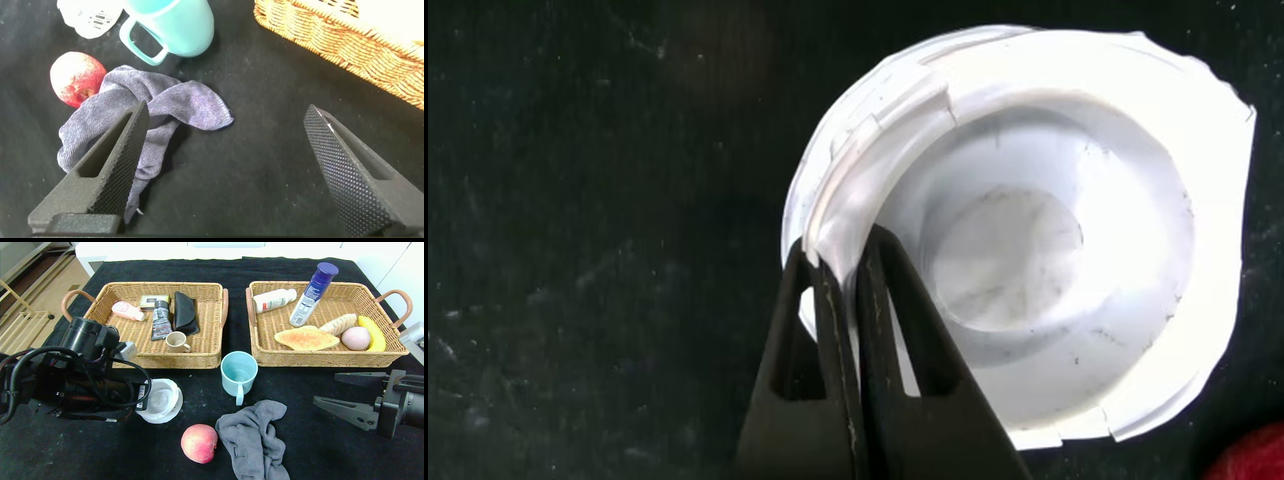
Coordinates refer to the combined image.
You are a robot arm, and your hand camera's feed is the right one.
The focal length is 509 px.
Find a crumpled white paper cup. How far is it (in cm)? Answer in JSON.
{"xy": [1044, 248], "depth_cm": 12.6}
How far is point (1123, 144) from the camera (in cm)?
11.3
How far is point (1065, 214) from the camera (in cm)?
12.3
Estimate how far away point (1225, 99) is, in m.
0.108
